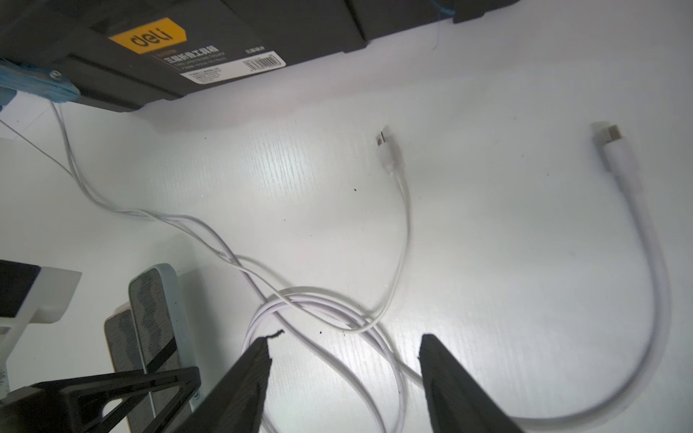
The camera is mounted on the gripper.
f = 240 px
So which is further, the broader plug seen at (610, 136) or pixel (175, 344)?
Pixel (175, 344), it's more distant.

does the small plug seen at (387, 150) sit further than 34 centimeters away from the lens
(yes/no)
No.

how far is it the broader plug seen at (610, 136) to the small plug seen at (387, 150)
Around 11.5 centimeters.

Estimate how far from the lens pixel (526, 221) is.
It's 14.0 centimeters away.

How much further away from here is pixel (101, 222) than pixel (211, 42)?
15.9 centimeters.

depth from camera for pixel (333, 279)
Approximately 18.7 centimeters.

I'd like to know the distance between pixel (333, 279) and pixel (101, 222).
It's about 33.3 centimeters.

